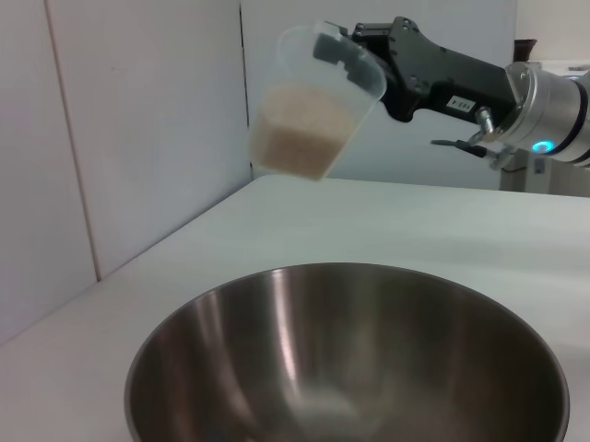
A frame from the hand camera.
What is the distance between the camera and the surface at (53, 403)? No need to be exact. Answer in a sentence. The distance between the camera and the surface at (53, 403) comes out to 415 millimeters.
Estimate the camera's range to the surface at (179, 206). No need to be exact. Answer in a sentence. From where the picture was taken, the surface at (179, 206) is about 734 millimeters away.
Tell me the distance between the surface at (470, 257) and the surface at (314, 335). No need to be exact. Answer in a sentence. The direct distance between the surface at (470, 257) and the surface at (314, 335) works out to 279 millimeters.
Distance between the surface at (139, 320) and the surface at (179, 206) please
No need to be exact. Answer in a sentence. The distance from the surface at (139, 320) to the surface at (179, 206) is 241 millimeters.
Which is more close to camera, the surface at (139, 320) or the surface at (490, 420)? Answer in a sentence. Between the surface at (490, 420) and the surface at (139, 320), the nearer to the camera turns out to be the surface at (490, 420).
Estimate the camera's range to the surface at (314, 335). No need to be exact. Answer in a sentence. From where the picture was taken, the surface at (314, 335) is about 402 millimeters away.
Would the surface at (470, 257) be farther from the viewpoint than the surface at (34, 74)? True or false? true
